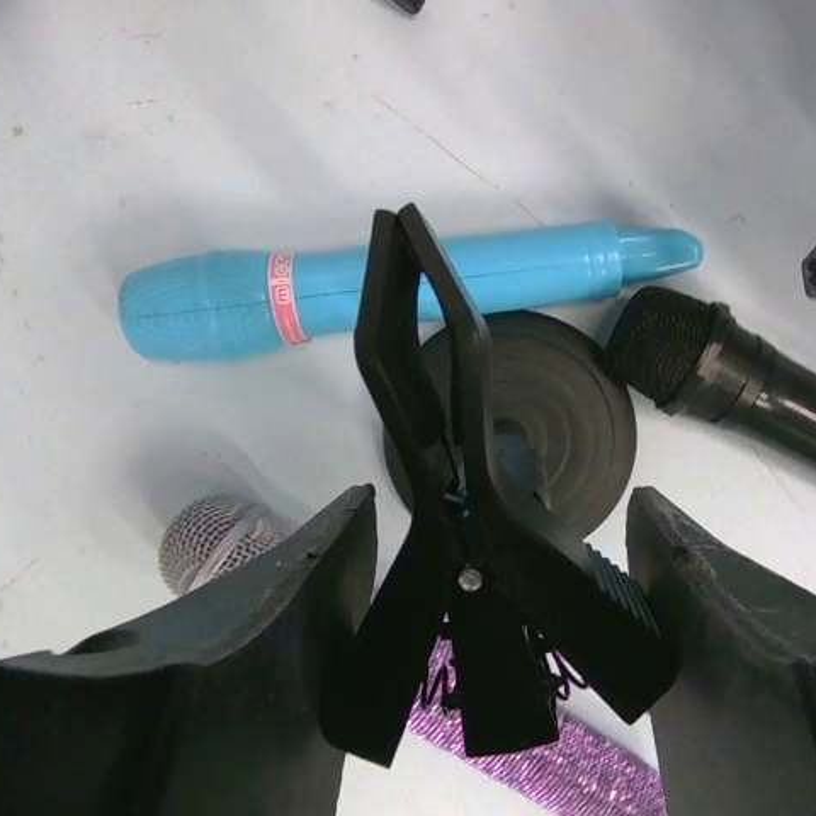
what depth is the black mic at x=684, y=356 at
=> It's 28.0 centimeters away.
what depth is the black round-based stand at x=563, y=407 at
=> It's 30.9 centimeters away.
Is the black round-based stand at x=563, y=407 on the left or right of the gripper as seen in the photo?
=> Right.
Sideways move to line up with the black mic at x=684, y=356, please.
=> Around 6.8 centimeters to the right.
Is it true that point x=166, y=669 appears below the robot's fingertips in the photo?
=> Yes.
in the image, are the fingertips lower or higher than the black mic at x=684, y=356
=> In the image, the fingertips appear lower than the black mic at x=684, y=356.
